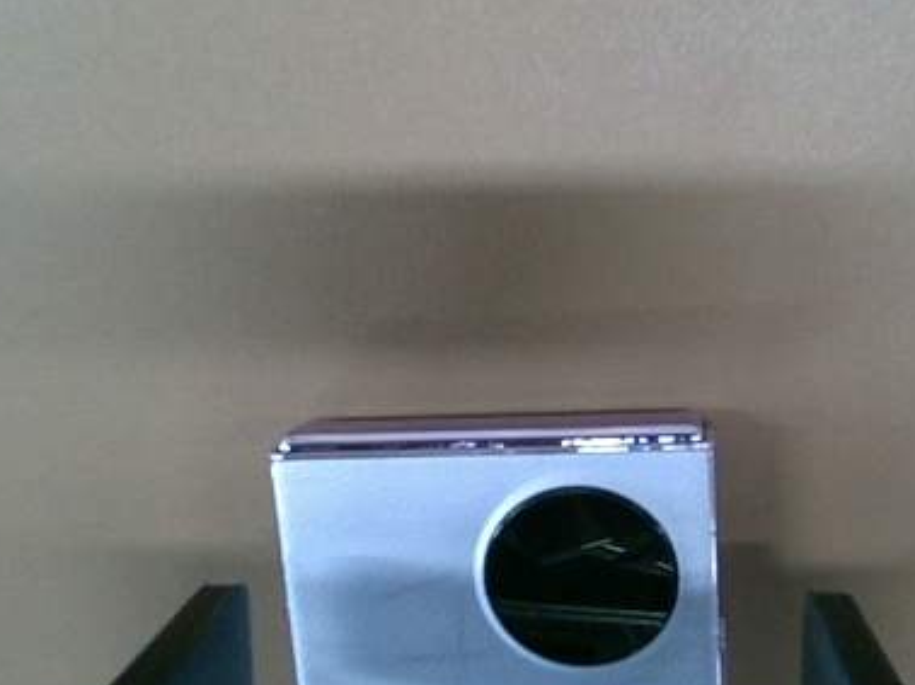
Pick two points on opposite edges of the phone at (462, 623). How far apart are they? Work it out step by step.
Actual size ~ 6.8 cm
Edge pixels: (290, 628), (718, 618)
Apparent size = sqrt((718 - 290)**2 + (628 - 618)**2) = 428 px
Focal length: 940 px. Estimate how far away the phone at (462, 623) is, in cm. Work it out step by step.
Depth = focal length * actual size / apparent size = 940 * 6.8 / 428 = 14.9 cm
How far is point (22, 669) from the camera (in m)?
0.181
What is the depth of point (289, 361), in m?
0.167
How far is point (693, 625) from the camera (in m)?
0.145
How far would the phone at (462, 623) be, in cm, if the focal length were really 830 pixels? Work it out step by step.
Depth = focal length * actual size / apparent size = 830 * 6.8 / 428 = 13.2 cm
